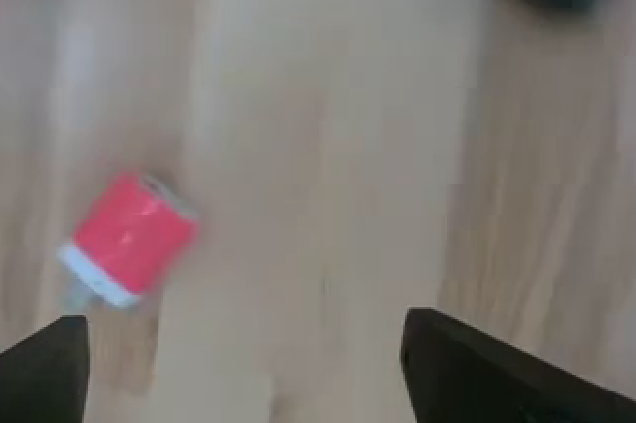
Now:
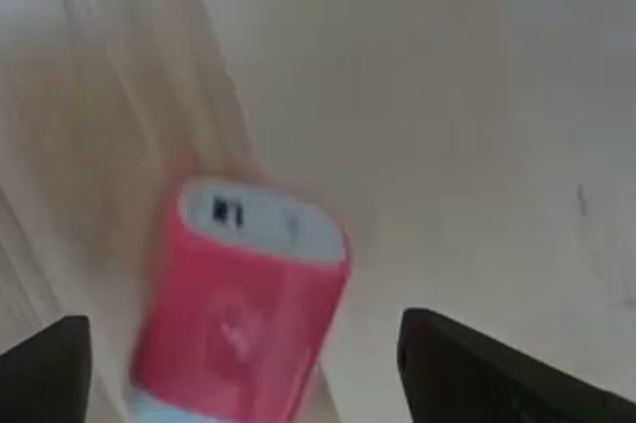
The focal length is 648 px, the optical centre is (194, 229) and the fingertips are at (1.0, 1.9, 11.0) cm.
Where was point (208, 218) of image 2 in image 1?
[142, 182]
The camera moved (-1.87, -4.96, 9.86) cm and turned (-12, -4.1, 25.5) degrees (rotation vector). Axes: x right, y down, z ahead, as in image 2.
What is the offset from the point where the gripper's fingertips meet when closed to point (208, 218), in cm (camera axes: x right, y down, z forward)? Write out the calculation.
Same point in image 1: (142, 182)
Lens distortion: small
Without the rotation = (142, 182) rotated by (12, 4.1, -25.5) degrees = (140, 64)
Disparity in y = 64 − 218 = -154 px
Pixels from centre = 64 − 229 = -165 px
Depth = (focal length × move down − pixels from centre × move ahead) ÷ disparity = (648 × (-4.96) − (-165) × 9.86) ÷ (-154) = (-3214.08 − (-1626.9)) ÷ (-154) = -1587.18 ÷ (-154) = 10.3 cm
Right of the camera = (x − centre x) × depth ÷ focal length = (208 − 194) × 10.3 ÷ 648 = 0.2 cm
Down from the camera = (y − centre y) × depth ÷ focal length = (218 − 229) × 10.3 ÷ 648 = -0.2 cm
Offset = (right, down, depth) − fingertips = (0.2, -0.2, 10.3) − (1.0, 1.9, 11.0) = (-0.8, -2.1, -0.7) cm
Between the fingers? no
